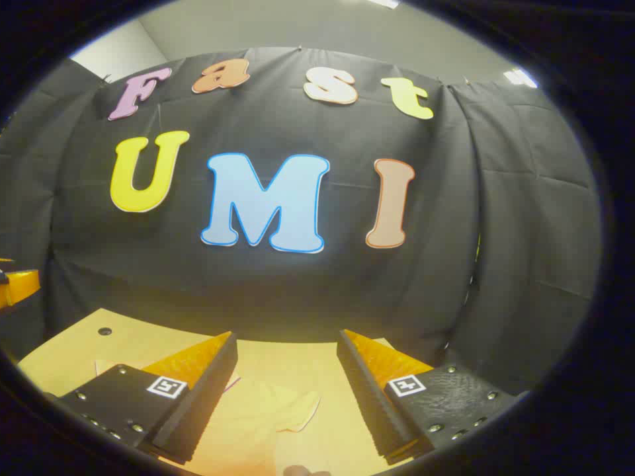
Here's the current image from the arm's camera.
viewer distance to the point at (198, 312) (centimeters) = 59.0
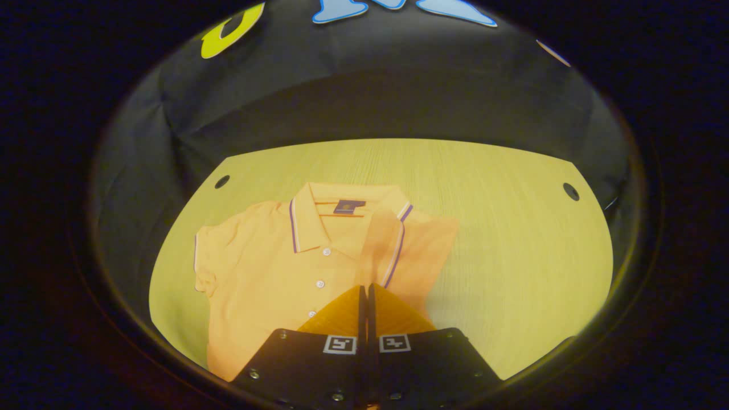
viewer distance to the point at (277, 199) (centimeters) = 30.1
